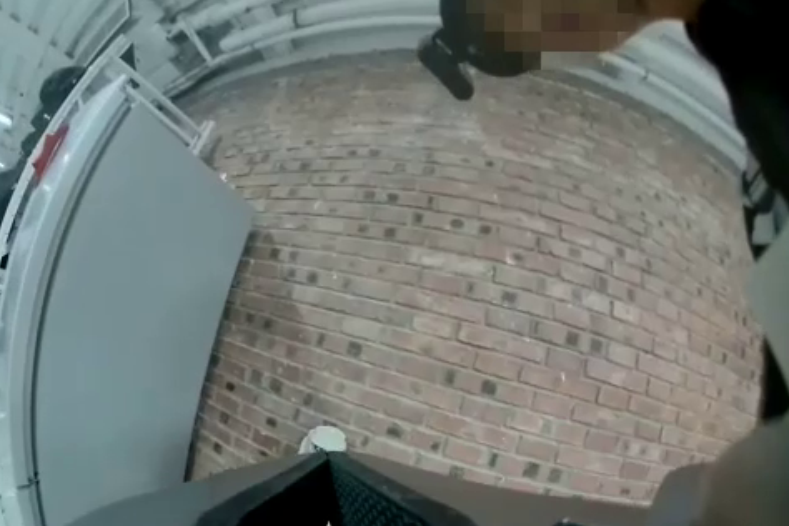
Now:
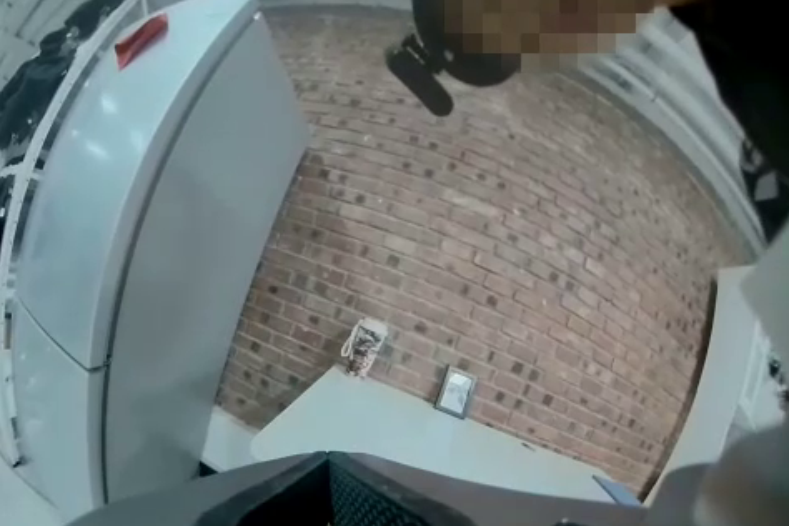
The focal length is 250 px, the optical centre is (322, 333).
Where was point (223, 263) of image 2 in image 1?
[155, 373]
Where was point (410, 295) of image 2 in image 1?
[378, 391]
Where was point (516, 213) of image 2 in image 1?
[510, 263]
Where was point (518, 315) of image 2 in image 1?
[527, 401]
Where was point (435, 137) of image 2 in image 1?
[394, 187]
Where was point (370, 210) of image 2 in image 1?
[324, 290]
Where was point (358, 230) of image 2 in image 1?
[312, 315]
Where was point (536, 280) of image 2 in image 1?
[548, 348]
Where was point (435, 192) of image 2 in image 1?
[399, 255]
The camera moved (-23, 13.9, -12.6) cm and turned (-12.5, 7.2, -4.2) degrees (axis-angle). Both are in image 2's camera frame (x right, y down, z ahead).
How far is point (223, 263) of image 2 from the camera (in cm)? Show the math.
Match in image 1: (155, 373)
Lens distortion: too large to triangulate
Depth ≈ 64.6 cm
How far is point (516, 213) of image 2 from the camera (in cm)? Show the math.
Match in image 1: (510, 263)
Lens distortion: too large to triangulate
Depth ≈ 68.5 cm
